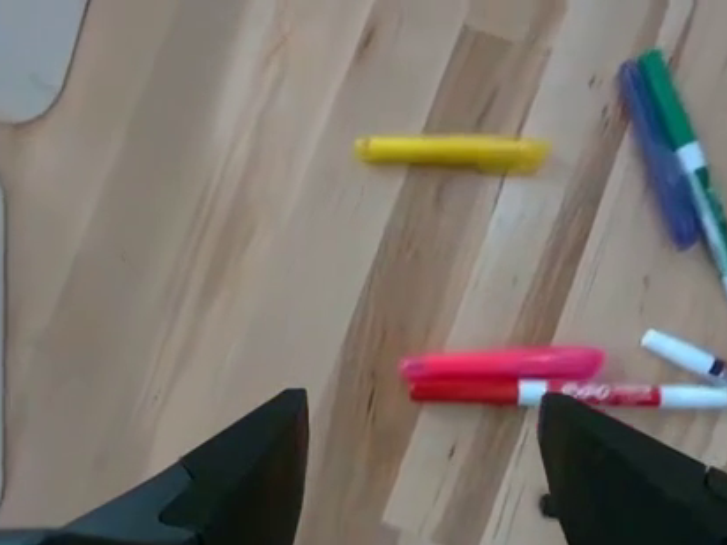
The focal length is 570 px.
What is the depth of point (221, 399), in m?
0.261
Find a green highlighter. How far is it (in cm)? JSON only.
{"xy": [652, 62], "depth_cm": 25.4}
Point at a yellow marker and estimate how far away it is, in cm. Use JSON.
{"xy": [494, 152], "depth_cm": 25.6}
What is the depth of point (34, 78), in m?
0.261
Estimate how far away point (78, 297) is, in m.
0.269
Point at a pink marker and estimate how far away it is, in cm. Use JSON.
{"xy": [549, 362], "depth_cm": 24.6}
